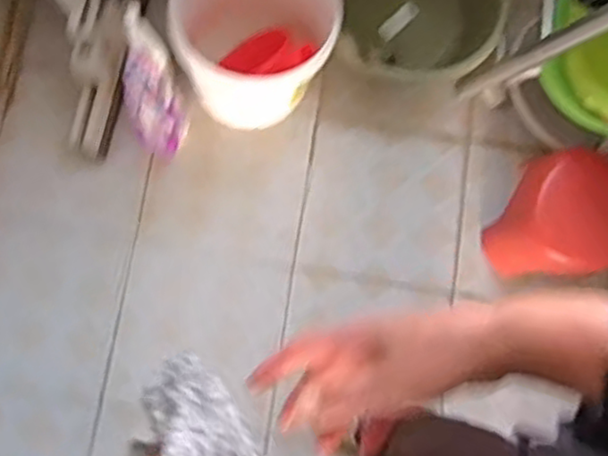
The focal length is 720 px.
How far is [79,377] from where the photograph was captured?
1.286 m

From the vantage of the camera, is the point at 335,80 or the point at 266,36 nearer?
the point at 266,36

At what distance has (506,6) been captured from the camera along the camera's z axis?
1310mm

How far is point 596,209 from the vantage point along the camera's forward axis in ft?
4.074

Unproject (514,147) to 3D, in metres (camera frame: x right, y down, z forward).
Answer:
(0.400, -0.157, 1.411)

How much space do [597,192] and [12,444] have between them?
108.5 centimetres

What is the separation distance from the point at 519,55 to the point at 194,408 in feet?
3.469

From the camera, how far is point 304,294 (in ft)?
4.348

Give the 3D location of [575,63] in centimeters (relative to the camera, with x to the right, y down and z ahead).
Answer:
(42.6, -26.2, 115.9)

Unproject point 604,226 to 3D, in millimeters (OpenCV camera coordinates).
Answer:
(494, -6, 1240)

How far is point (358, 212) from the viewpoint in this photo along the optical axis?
1.361 metres

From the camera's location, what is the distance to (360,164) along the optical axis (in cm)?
135.6

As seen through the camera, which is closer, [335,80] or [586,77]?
[586,77]

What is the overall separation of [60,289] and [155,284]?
7.07 inches

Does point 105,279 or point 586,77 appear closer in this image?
point 586,77

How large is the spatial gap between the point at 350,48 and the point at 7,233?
2.340ft

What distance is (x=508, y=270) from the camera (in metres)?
1.344

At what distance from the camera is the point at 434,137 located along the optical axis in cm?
143.1

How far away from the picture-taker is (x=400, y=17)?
1422mm

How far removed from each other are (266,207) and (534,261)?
480mm

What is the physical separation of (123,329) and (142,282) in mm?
90
